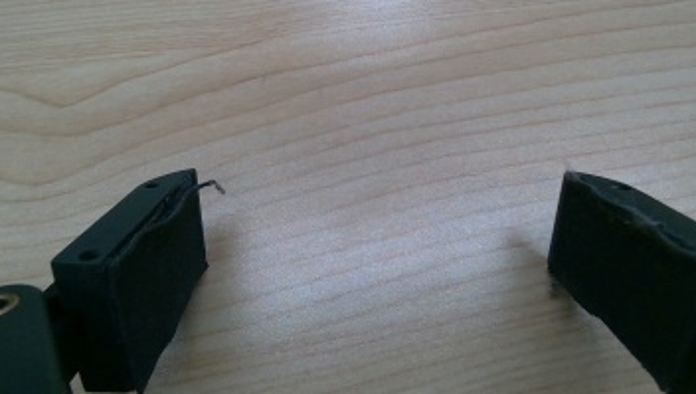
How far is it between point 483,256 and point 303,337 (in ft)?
0.152

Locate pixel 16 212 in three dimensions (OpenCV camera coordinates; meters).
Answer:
(-0.084, 0.004, 0.105)

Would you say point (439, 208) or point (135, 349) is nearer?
point (135, 349)

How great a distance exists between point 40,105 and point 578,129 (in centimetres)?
15.2

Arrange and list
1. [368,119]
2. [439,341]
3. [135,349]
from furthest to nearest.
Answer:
[368,119], [439,341], [135,349]

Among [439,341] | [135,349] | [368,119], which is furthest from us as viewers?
[368,119]

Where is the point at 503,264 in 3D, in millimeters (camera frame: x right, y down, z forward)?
(37, 16, 104)

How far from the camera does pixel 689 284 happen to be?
0.062 m

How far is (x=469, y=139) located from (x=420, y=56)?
0.103ft

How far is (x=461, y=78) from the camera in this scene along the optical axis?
0.127 meters

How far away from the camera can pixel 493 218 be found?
108 mm

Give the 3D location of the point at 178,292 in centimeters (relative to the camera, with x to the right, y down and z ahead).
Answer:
(-3.1, 1.7, 7.8)

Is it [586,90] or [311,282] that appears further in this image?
[586,90]

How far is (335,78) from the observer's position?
126 millimetres

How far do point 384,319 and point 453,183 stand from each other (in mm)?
40

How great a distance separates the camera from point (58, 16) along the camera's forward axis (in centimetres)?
13.4

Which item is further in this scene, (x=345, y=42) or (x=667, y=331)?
(x=345, y=42)

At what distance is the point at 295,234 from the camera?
10.5cm

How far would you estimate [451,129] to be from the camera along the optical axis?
11.9cm

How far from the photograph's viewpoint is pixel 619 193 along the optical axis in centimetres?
7.8

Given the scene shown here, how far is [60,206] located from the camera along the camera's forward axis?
0.106m

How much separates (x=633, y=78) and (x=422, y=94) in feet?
0.209
